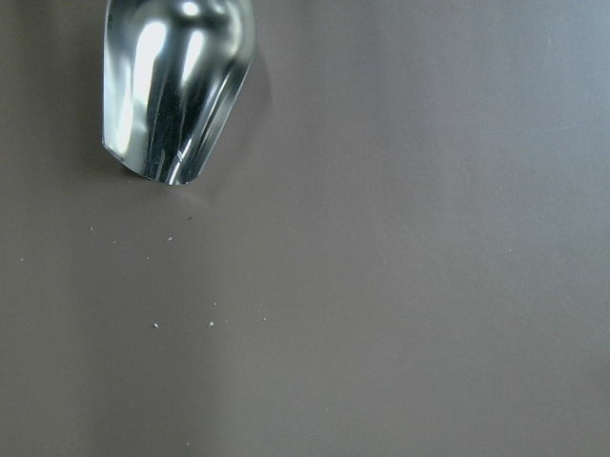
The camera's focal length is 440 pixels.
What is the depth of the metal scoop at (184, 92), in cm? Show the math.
True size ≈ 8.9 cm
Opposite edges: (102, 92), (239, 92)
Apparent size = 239 − 102 = 137 px
Distance from the camera = focal length × true size / apparent size = 440 × 8.9 / 137 = 28.6 cm
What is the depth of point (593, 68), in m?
0.322
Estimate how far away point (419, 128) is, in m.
0.320
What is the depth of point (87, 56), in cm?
31.6
